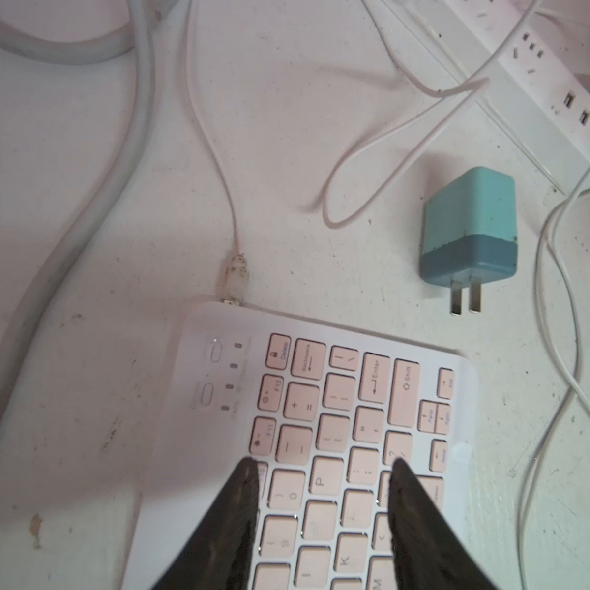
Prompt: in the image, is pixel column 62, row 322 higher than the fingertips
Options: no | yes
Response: yes

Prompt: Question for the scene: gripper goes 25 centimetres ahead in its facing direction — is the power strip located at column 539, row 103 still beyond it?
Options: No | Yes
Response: No

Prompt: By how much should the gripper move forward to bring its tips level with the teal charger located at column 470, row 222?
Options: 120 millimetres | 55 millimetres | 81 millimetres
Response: 81 millimetres

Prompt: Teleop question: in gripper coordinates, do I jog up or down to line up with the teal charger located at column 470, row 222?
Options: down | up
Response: up

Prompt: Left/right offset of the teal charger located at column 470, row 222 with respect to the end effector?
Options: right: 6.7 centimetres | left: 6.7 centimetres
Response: right: 6.7 centimetres

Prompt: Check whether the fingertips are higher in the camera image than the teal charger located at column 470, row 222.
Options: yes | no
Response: no

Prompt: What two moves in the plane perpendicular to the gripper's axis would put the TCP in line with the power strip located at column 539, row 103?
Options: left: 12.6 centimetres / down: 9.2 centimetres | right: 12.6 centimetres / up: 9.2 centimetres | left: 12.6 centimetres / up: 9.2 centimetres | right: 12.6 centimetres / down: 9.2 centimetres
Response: right: 12.6 centimetres / up: 9.2 centimetres

